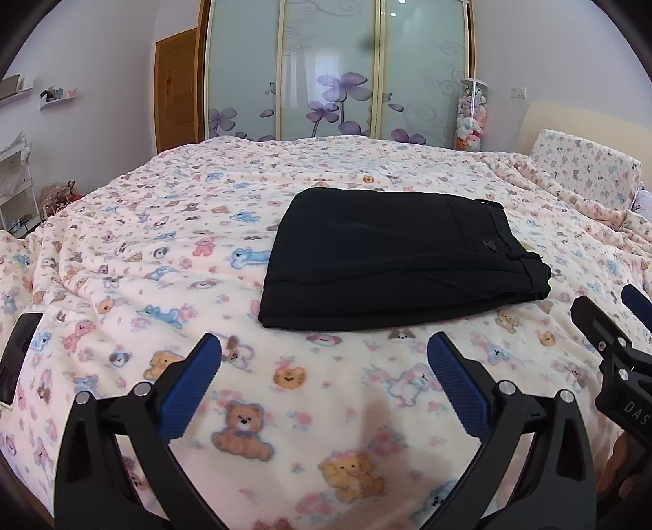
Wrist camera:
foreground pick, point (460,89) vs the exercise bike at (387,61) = no exercise bike visible
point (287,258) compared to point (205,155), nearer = point (287,258)
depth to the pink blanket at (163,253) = 27.4 cm
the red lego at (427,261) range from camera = not found
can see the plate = NO
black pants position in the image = (391,257)
